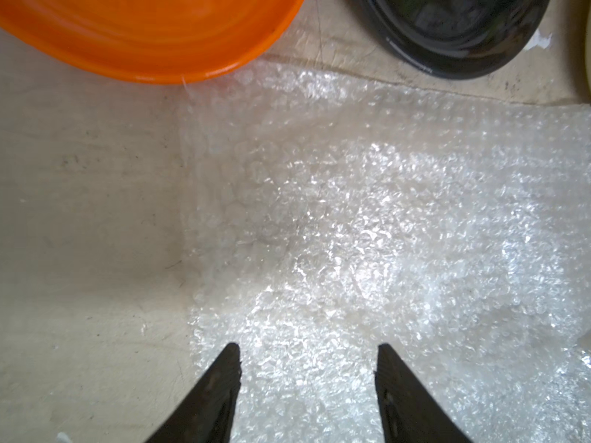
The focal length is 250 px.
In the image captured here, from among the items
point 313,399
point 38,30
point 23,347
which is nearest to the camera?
point 38,30

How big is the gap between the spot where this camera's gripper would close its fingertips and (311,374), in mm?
76

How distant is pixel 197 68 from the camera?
107mm

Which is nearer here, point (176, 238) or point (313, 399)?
point (176, 238)

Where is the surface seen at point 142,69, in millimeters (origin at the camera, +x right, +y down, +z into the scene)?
(-61, -57, 102)

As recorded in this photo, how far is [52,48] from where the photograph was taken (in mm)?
93

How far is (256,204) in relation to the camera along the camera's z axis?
13.6 cm

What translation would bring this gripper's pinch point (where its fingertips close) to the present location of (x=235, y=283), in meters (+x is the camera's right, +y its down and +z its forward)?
(-0.038, -0.017, 0.044)

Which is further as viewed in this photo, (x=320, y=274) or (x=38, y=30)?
(x=320, y=274)

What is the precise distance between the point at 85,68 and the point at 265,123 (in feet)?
0.235

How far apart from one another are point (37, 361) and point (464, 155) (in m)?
0.261

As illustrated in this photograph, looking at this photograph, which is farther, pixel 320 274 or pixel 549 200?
pixel 549 200

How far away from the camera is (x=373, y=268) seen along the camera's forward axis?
0.520 feet

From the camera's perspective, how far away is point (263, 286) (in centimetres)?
14.3

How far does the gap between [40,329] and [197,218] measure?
83 mm

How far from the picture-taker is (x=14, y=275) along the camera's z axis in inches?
4.58

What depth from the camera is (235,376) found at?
0.297ft

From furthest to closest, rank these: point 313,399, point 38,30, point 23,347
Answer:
point 313,399 > point 23,347 > point 38,30

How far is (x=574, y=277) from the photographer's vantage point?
210 mm

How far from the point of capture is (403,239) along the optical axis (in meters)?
0.161

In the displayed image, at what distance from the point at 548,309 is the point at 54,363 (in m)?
0.347

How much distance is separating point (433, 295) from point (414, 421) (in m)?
0.129

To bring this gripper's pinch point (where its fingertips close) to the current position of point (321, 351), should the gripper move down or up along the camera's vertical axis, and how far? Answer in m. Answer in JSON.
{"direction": "down", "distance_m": 0.028}

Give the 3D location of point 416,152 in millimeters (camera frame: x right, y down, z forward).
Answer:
(77, -41, 153)

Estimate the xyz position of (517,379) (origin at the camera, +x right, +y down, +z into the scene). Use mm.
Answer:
(196, 131, 210)

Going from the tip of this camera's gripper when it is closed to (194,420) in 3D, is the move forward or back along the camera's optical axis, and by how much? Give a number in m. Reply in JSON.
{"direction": "back", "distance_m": 0.033}

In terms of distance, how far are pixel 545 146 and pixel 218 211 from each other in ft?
0.797
